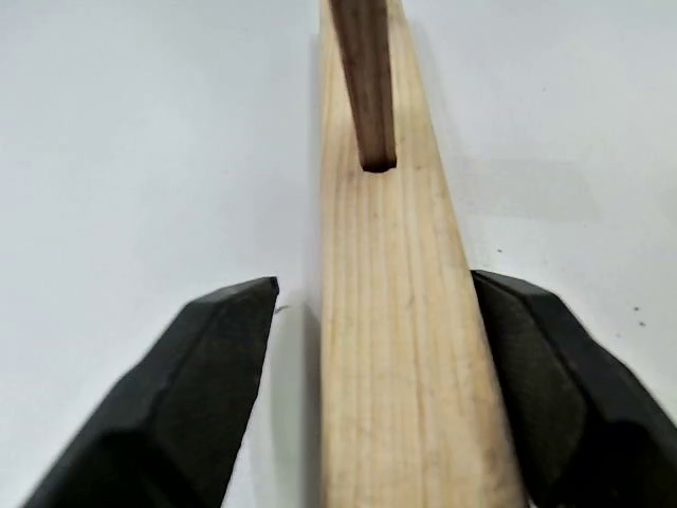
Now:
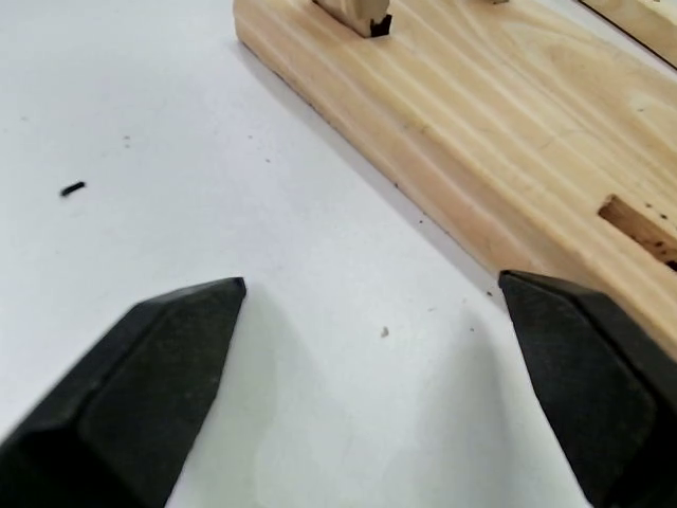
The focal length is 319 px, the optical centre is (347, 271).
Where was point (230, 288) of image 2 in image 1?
on the gripper
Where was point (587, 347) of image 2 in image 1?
on the gripper
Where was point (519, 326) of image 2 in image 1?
on the gripper
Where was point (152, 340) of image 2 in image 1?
on the gripper
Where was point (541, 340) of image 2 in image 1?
on the gripper
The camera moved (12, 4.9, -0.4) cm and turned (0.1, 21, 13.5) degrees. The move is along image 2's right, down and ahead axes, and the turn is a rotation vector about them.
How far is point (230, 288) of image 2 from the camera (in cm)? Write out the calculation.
Match in image 1: it moves with the camera, so can't triangulate
Depth by eye ≈ 8.6 cm
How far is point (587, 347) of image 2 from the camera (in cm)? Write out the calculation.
Match in image 1: it moves with the camera, so can't triangulate
Depth by eye ≈ 6.1 cm
